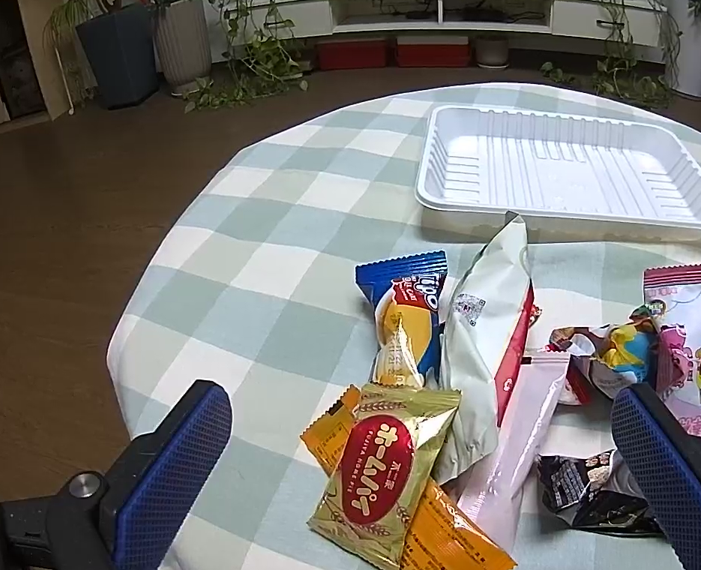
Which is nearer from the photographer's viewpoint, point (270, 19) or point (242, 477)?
point (242, 477)

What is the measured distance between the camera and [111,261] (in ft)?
4.248

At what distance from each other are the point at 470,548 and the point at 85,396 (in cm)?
104.9

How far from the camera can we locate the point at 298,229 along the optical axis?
388 millimetres

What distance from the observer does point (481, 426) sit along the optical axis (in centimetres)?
19.0

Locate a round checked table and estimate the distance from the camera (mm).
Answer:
[256, 255], 368 mm

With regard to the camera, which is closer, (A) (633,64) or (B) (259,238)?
(B) (259,238)

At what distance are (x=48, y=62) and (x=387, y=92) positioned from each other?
7.290 feet

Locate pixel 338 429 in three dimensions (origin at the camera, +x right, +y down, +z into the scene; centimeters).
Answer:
(-0.8, 7.8, 24.1)

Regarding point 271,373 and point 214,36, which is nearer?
point 271,373

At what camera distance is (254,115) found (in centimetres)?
183.1

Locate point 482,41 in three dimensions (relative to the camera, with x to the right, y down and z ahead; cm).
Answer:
(57.1, -110.5, 182.8)

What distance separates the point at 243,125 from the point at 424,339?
5.700 feet

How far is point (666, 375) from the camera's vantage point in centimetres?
18.3

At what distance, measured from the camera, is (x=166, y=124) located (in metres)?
1.936

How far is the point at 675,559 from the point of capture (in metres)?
0.153

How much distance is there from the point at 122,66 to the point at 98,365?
1812 millimetres

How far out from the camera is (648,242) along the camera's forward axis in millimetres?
310

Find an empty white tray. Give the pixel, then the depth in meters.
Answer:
(574, 169), 0.413 meters

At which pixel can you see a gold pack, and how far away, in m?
(387,469), 0.194 m

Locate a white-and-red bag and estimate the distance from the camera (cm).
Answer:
(488, 345), 23.3 cm
